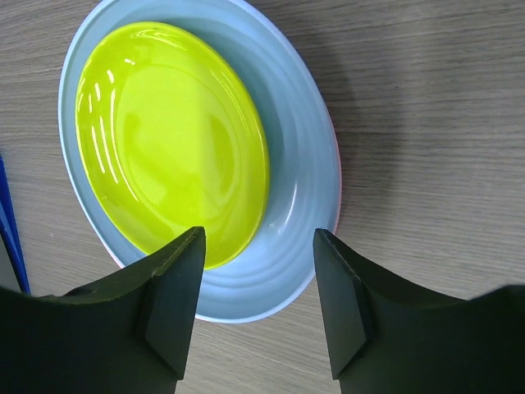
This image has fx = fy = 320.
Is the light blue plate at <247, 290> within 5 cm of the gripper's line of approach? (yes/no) no
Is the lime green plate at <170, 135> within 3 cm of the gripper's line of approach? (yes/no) no
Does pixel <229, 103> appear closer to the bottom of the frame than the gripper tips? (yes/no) no
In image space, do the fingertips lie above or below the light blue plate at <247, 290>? above
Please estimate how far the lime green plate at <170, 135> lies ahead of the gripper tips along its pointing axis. 7.4 cm
